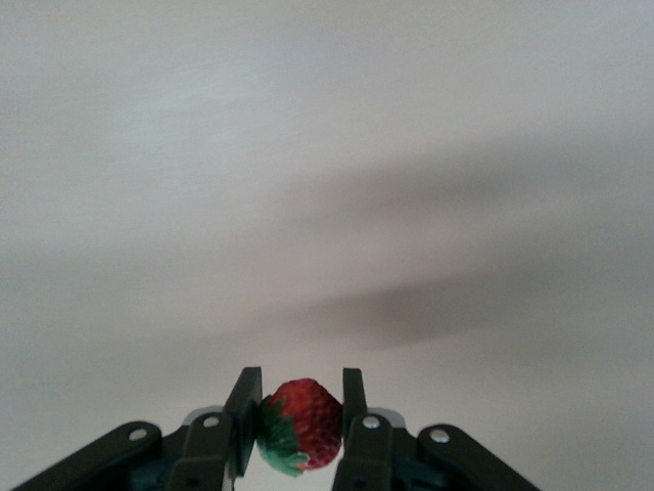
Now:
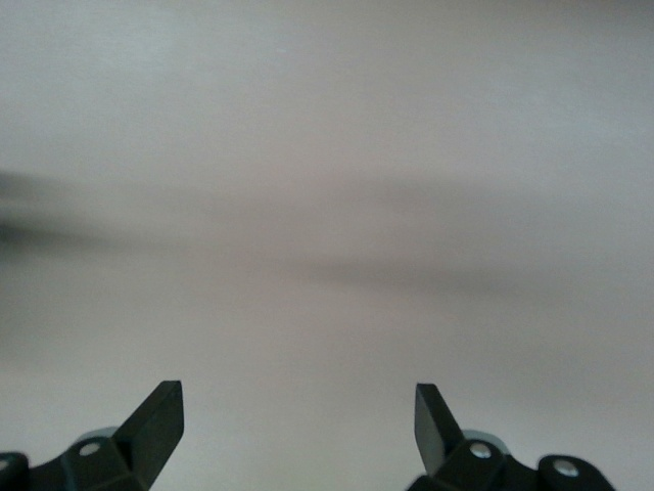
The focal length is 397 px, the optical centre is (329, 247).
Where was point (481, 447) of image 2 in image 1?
on the gripper
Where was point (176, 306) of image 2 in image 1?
[473, 410]
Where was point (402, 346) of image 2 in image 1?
out of view
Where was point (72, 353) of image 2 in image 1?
out of view
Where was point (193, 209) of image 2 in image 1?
[480, 226]
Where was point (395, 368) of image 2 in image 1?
out of view
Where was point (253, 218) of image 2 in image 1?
[599, 207]
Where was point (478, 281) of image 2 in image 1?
out of view
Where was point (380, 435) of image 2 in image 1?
out of view
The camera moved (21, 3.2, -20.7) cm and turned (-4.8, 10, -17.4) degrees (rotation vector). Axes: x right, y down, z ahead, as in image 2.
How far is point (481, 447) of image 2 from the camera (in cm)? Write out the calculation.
Same point in image 1: it moves with the camera, so can't triangulate
Depth by eye ≈ 10.3 cm
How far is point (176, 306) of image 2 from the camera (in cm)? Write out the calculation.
Same point in image 1: (473, 410)
Lens distortion: small
Without the rotation = (473, 410) rotated by (4.8, -10, 17.4) degrees = (350, 391)
Disparity in x = 350 − 176 = 174 px
Pixels from centre = 350 − 329 = 21 px
Depth = (focal length × move right − pixels from centre × move ahead) / disparity = (397 × 21 − 21 × (-20.7)) / 174 = (8337 − (-434.7)) / 174 = 8771.7 / 174 = 50.4 cm
